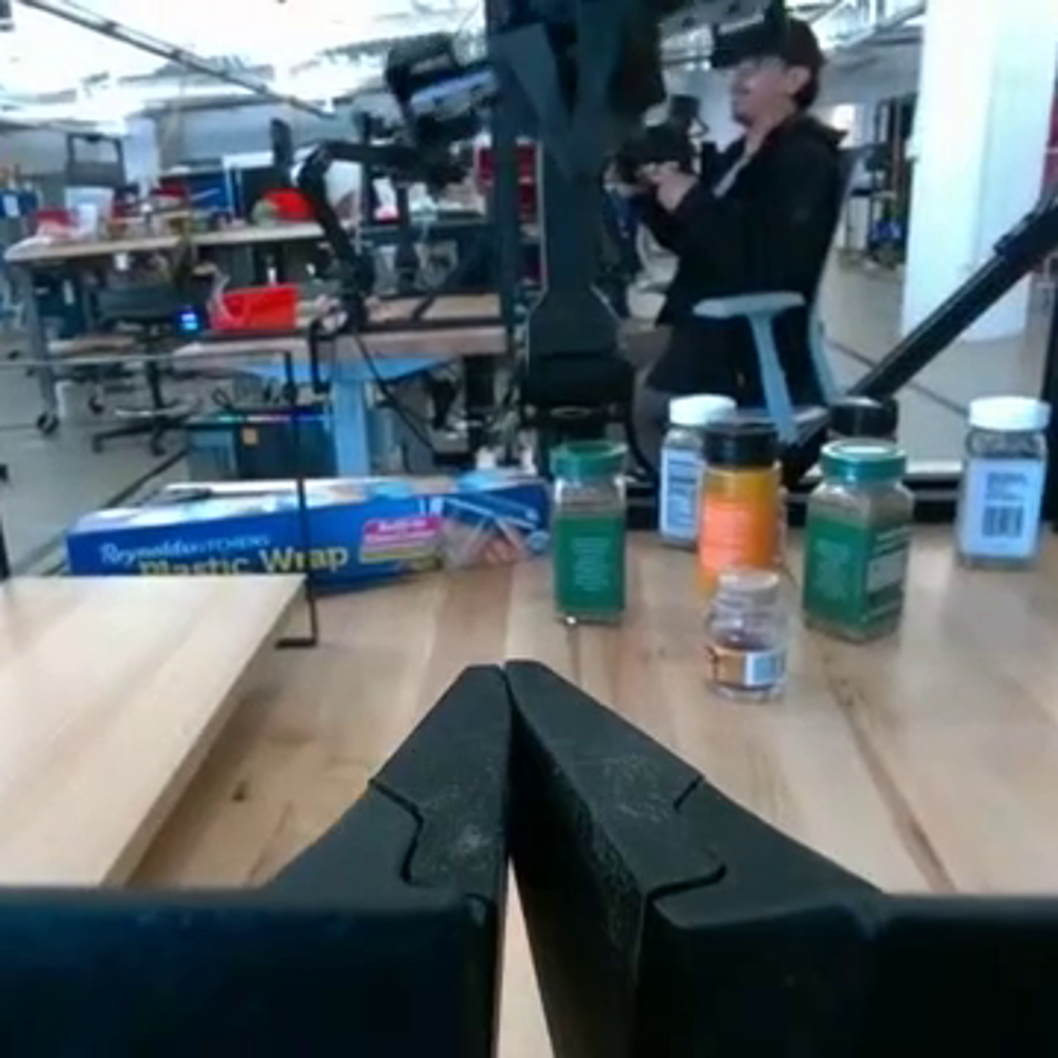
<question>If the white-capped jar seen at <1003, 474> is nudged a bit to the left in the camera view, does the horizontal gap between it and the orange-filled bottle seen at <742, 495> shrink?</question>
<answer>yes</answer>
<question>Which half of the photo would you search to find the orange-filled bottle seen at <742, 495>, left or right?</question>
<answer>right</answer>
